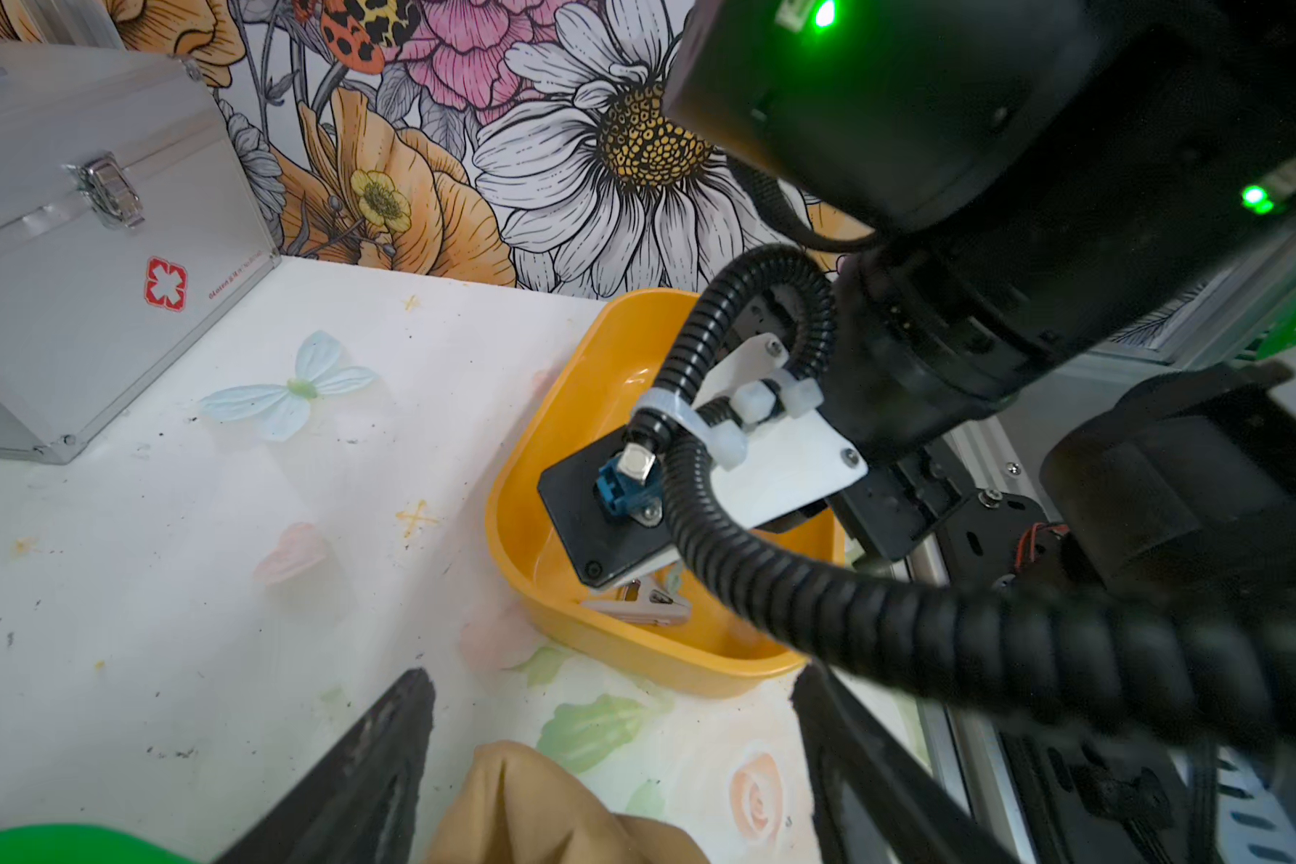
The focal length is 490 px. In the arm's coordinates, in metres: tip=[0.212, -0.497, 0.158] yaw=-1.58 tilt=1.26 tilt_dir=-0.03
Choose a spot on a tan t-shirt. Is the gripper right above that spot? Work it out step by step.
Tan t-shirt: pixel (542, 815)
Where the gripper would land: (600, 830)
Offset right in the picture ≈ -0.015 m
Offset up in the picture ≈ -0.013 m, after correcting for the viewing angle (in raw pixels, the point is above the landing spot)
Picture right, in the arm's axes = (cos(yaw), sin(yaw)) = (cos(-1.58), sin(-1.58)) = (-0.009, -1.000)
Picture up, in the arm's axes = (-sin(yaw), cos(yaw)) = (1.000, -0.009)
Move = offset right × picture right + offset up × picture up = -0.015 × (-0.009, -1.000) + (-0.013) × (1.000, -0.009) = (-0.013, 0.015) m
New position = tip + move = (0.212, -0.497) + (-0.013, 0.015) = (0.199, -0.482) m
Distance to move = √((-0.013)² + 0.015²) = 0.01985 m
Lined up (within 0.02 m)? 0.01985 < 0.02, so yes
